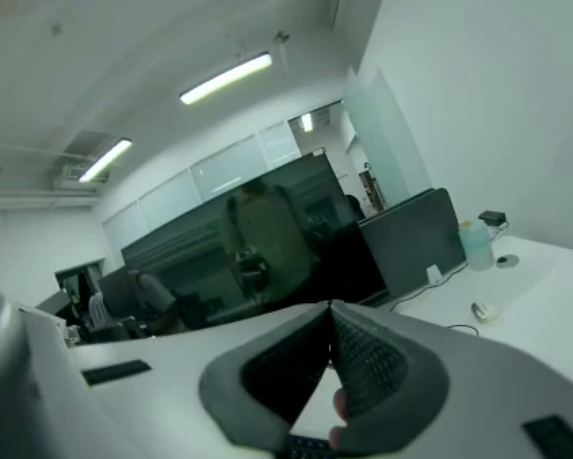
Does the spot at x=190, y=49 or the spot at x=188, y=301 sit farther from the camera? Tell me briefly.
the spot at x=190, y=49
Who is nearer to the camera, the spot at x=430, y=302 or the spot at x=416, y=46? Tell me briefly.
Going with the spot at x=430, y=302.
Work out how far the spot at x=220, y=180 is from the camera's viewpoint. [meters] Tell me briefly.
Around 2.91 m.
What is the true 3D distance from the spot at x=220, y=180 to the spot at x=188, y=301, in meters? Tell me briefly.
About 2.67 m.
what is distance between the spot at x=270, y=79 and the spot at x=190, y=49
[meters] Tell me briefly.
roughly 1.18 m
